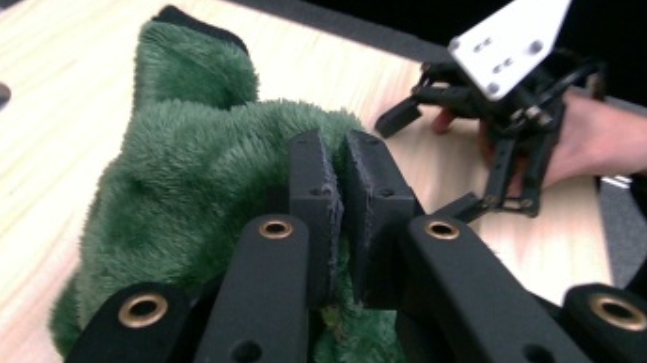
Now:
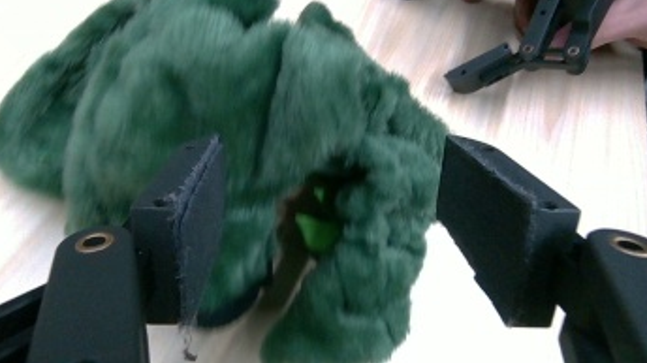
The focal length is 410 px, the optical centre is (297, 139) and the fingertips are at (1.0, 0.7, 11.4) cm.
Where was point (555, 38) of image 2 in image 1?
[512, 184]
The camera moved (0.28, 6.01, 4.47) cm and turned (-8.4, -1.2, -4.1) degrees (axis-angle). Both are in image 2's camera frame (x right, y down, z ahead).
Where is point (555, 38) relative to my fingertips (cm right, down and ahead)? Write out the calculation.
Same point in image 1: (512, 184)
Lens distortion: small
With the camera's turn undone = (512, 184) rotated by (8.4, 1.2, 4.1) degrees = (520, 140)
Disparity in y = 140 − 38 = 102 px
Pixels from centre = 140 − 139 = 1 px
Depth = (focal length × move down − pixels from centre × move ahead) ÷ disparity = (410 × 6.01 − 1 × 4.47) ÷ 102 = (2464.1 − 4.47) ÷ 102 = 2459.63 ÷ 102 = 24.1 cm
Right of the camera ≈ 15.4 cm
Down from the camera ≈ -6.0 cm
Offset = (right, down, depth) − fingertips = (15.4, -6.0, 24.1) − (1.0, 0.7, 11.4) = (14.4, -6.7, 12.7) cm
Between the fingers? no
